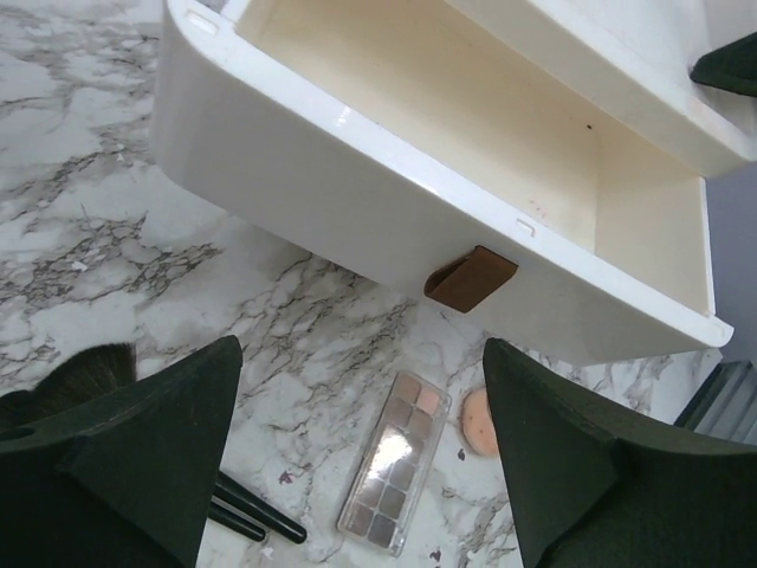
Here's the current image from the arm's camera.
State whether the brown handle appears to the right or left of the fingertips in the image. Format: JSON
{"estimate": "right"}

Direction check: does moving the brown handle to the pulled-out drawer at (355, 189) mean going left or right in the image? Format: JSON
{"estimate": "left"}

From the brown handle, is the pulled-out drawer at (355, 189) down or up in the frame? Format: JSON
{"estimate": "up"}

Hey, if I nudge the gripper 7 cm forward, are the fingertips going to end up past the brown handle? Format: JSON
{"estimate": true}

